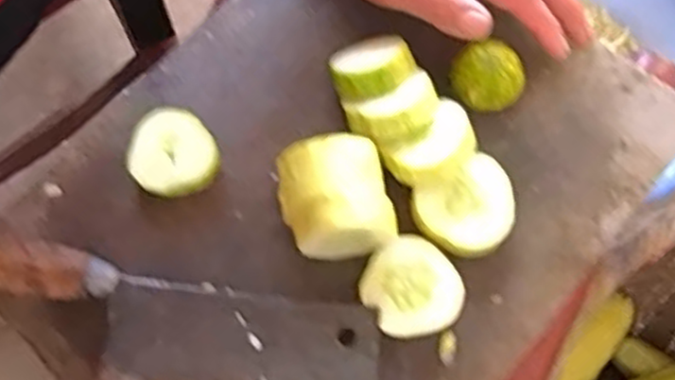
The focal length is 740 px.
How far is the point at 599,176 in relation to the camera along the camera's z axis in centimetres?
43.0

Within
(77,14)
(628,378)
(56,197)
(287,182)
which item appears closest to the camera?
(287,182)

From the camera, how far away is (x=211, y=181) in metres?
0.433

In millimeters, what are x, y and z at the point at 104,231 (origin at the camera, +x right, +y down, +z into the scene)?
(-136, 24, 429)

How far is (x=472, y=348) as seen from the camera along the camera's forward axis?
40.5 centimetres

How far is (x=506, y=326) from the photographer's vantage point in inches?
16.08

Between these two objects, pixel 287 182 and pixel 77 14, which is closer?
pixel 287 182

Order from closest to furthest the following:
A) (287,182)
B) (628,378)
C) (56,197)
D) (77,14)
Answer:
1. (287,182)
2. (56,197)
3. (628,378)
4. (77,14)

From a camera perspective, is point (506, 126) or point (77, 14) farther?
point (77, 14)

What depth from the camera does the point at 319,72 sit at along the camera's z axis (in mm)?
457

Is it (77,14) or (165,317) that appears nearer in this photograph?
(165,317)

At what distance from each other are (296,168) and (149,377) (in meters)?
0.136

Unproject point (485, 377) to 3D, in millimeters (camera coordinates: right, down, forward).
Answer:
(79, 100, 402)

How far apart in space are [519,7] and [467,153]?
0.314 feet

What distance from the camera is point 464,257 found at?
410 millimetres

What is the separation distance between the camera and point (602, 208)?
0.424m

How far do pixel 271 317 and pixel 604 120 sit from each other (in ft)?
0.741

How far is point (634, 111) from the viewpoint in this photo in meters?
0.443

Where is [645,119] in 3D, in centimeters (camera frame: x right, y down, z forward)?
(18.2, -4.2, 44.1)

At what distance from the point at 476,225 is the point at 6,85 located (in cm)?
65.6

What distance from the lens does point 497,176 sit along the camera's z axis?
411mm

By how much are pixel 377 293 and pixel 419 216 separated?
0.155ft
